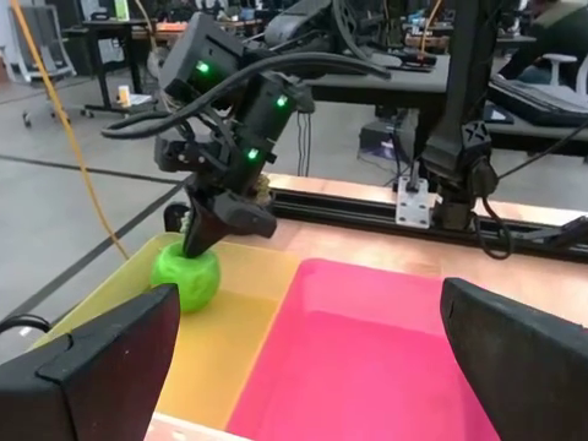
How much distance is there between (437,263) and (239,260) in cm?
28.1

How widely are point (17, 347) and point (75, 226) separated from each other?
3.445ft

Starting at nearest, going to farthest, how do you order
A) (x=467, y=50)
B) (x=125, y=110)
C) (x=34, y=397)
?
(x=34, y=397) → (x=467, y=50) → (x=125, y=110)

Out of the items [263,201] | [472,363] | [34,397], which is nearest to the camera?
[34,397]

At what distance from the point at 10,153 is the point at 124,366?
4.04 meters

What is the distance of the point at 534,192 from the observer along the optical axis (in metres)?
2.65

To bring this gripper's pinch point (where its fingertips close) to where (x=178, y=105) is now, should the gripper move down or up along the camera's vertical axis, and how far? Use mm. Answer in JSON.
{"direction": "up", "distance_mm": 122}

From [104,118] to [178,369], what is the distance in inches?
174.45

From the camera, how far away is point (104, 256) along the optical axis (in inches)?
79.05

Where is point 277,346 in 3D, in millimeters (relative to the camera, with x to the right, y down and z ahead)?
(-16, 118, 371)

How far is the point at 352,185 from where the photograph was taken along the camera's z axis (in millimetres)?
778

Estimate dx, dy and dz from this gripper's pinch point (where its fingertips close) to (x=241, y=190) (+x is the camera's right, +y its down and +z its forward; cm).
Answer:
(-5.7, -5.0, 28.8)

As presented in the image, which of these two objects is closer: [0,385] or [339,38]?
[0,385]

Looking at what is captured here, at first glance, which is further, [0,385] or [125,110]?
[125,110]

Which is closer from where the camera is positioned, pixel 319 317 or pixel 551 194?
pixel 319 317

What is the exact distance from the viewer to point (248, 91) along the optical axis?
0.37 metres

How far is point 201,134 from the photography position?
1.240 feet

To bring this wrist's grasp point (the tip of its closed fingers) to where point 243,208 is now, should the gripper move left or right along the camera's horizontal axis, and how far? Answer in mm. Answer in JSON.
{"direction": "left", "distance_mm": 50}

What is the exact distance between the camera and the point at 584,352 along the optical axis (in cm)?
6.7

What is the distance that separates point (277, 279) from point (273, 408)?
0.483ft

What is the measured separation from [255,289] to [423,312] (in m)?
0.19

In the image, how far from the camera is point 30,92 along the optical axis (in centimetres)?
479.4

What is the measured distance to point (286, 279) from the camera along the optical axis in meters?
0.46

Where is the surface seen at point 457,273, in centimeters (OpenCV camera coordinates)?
(21.9, 7.2, 54.2)

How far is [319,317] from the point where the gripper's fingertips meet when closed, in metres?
0.36

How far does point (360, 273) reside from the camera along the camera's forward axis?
1.440 ft

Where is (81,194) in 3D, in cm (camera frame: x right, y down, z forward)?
(-145.6, -18.0, 262.8)
